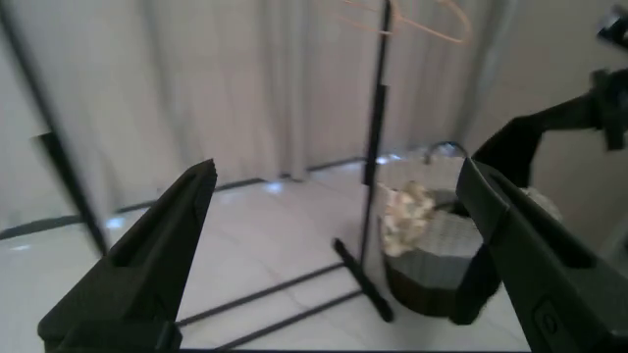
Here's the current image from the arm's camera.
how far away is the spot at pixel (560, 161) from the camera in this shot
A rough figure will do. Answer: Depth: 54 in.
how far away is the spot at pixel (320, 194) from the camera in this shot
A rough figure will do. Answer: Depth: 66 in.
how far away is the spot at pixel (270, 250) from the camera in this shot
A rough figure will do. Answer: Depth: 52 in.
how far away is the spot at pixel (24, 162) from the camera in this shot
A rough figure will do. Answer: Depth: 49 in.
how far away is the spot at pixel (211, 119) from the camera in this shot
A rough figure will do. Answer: Depth: 59 in.
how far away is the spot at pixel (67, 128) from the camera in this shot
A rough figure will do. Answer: Depth: 49 in.
